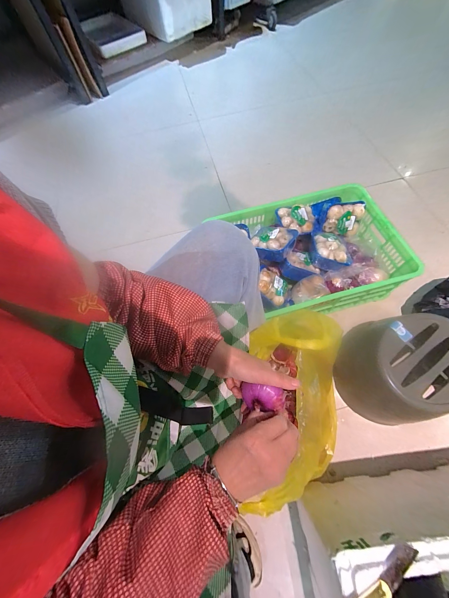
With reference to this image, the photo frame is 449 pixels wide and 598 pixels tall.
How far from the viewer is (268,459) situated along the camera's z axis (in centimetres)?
26.1

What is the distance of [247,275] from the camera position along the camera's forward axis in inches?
14.99

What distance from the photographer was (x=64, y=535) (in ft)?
0.422

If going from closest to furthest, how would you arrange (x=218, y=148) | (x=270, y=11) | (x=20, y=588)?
(x=20, y=588), (x=218, y=148), (x=270, y=11)

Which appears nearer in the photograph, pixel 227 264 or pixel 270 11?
pixel 227 264

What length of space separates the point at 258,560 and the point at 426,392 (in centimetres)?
54.4

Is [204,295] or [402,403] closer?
[204,295]

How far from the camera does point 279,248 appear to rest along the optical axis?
67.3 cm

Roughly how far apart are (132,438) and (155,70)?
2.286 m

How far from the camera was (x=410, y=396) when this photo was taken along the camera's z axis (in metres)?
0.481

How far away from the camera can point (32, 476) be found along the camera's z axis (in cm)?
15.7

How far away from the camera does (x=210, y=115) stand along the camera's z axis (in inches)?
54.76

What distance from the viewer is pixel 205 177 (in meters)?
1.119

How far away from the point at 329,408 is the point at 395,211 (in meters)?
0.983

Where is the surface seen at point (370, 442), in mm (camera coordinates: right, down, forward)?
(403, 399, 611)

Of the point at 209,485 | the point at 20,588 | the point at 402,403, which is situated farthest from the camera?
the point at 402,403

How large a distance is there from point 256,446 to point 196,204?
100.5 centimetres

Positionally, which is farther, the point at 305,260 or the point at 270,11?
the point at 270,11

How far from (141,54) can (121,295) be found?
7.297ft

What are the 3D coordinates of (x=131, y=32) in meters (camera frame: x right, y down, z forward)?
(-0.661, -1.887, 1.559)

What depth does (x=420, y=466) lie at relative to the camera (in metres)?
0.579

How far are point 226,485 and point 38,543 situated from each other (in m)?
0.202

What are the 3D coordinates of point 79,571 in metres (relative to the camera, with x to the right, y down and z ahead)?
(-0.138, 0.261, 0.211)
